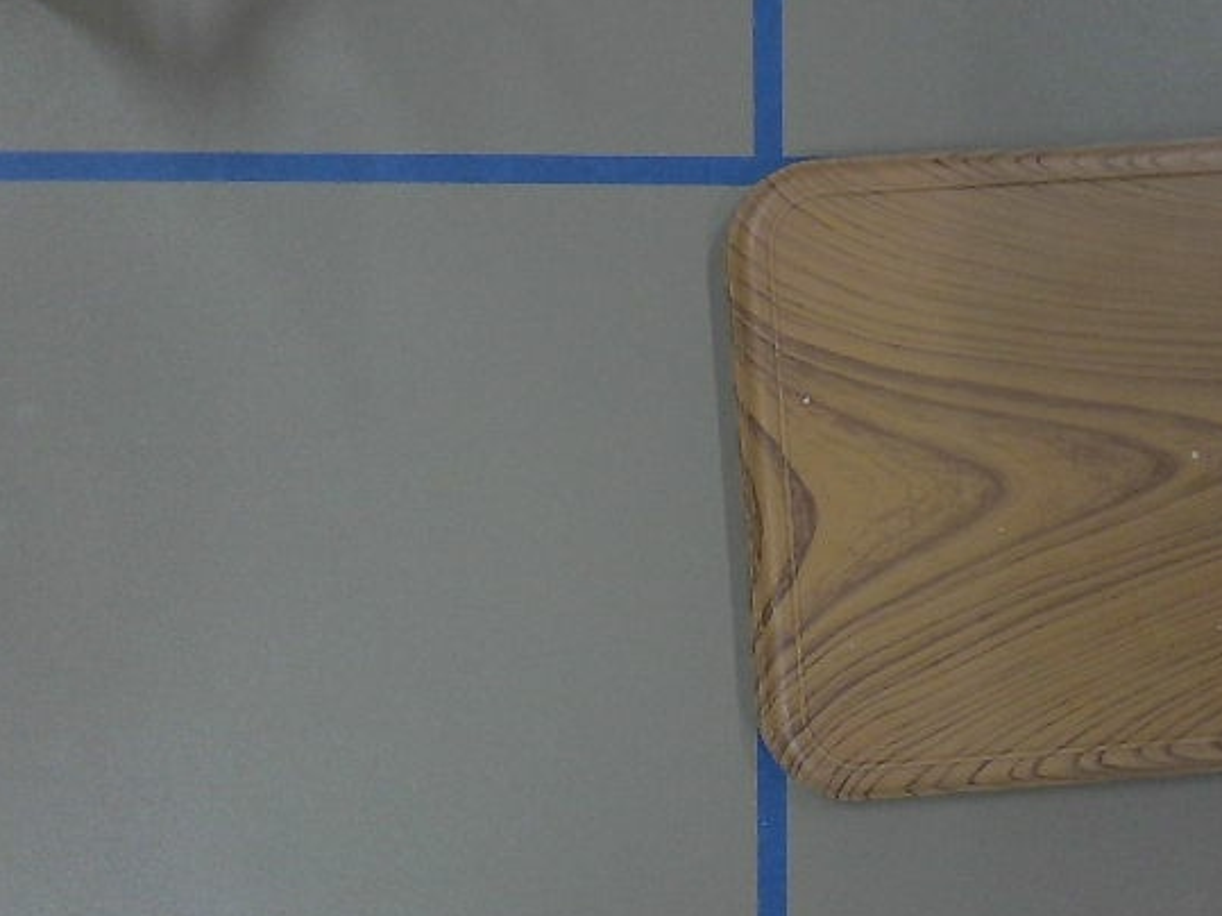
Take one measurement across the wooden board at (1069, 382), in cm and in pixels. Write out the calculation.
Physical size ≈ 21.1 cm
Endpoints: (1057, 154), (1090, 779)
Size in the image = √((1090 − 1057)² + (779 − 154)²) = 626 px
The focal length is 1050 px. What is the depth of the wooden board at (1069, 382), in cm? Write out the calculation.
Distance = focal length × physical size ÷ size in the image = 1050 × 21.1 ÷ 626 = 35.4 cm
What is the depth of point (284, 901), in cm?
35.7
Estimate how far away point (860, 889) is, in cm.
36.3
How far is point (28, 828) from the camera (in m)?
0.354
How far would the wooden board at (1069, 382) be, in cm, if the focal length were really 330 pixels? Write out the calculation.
Distance = focal length × physical size ÷ size in the image = 330 × 21.1 ÷ 626 = 11.1 cm
